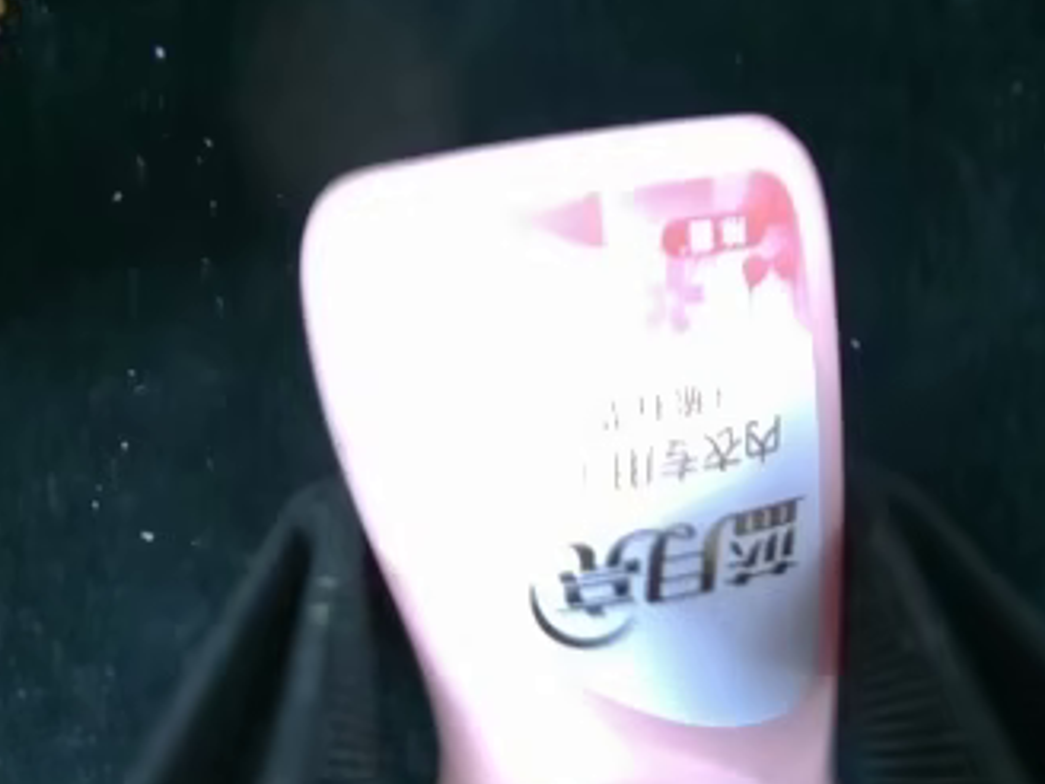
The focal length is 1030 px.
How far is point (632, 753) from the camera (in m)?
0.10
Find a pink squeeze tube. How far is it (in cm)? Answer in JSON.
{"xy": [571, 297], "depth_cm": 9.1}
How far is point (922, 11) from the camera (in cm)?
12.3
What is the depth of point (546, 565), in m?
0.10
